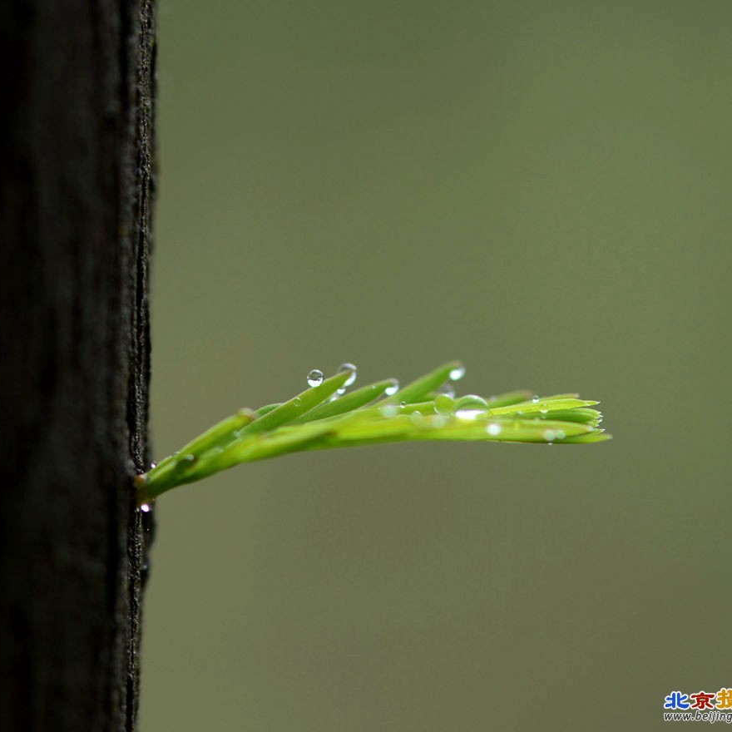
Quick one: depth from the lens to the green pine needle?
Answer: 4.1 inches
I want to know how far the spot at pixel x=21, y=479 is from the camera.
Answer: 3.7 inches
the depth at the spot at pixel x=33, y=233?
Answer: 3.7 inches
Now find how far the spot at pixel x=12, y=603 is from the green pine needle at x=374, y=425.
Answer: 1.2 inches
